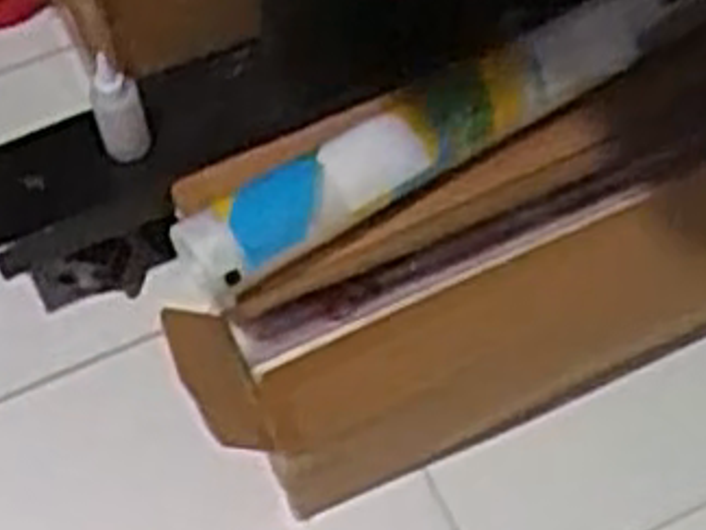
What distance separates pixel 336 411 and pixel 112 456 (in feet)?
0.618

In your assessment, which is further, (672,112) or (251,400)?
(672,112)

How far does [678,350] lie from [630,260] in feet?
0.536

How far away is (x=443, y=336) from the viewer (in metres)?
1.269

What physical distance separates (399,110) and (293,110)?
0.597 feet

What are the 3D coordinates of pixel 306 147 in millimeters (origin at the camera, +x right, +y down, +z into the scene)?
(-41, -104, 1297)

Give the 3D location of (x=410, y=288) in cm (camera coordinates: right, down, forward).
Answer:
(5.0, 2.0, 126.1)

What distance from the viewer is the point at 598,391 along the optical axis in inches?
53.72

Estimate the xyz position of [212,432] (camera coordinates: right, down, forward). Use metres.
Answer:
(-0.112, 0.134, 1.194)

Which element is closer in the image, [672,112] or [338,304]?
[338,304]

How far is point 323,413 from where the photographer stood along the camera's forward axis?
1243 millimetres

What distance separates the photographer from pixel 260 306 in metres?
1.239

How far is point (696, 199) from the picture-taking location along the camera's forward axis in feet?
4.096

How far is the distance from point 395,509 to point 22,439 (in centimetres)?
32.5

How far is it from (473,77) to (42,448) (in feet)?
1.637

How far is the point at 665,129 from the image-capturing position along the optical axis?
1.351 m

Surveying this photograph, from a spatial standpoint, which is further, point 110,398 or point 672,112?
point 672,112

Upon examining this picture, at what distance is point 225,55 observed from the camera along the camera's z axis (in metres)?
1.397

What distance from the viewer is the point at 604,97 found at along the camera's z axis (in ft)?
4.456

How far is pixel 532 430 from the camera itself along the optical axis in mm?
1339

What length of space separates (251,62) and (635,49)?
0.365 meters
